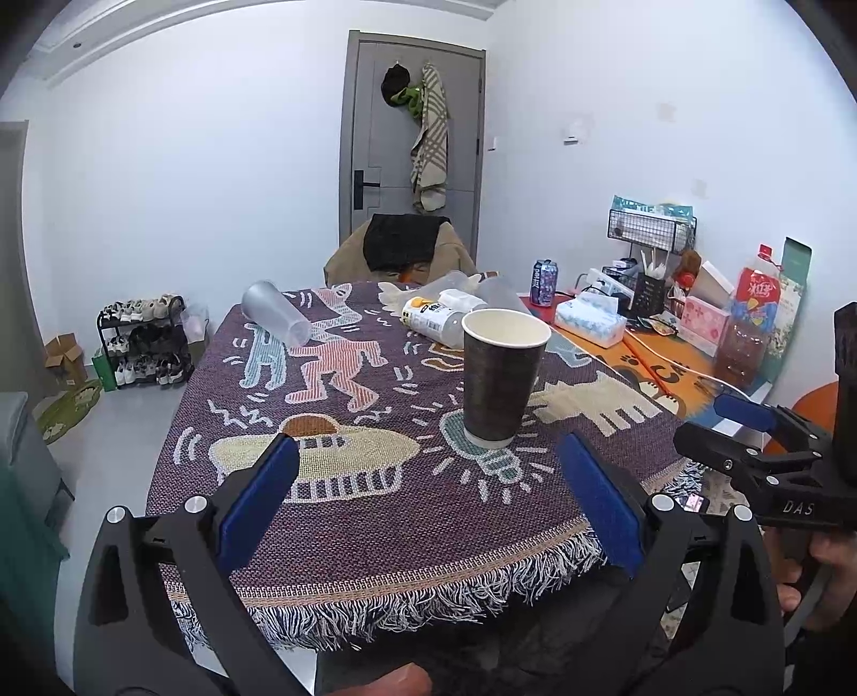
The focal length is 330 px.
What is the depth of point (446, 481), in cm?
30.5
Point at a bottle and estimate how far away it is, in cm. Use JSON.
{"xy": [433, 320], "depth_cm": 55.9}
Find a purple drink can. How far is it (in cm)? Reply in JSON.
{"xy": [542, 288], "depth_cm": 79.3}
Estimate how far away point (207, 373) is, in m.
0.409
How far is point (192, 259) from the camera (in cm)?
156.0
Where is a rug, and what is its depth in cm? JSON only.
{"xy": [403, 525], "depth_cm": 25.5}
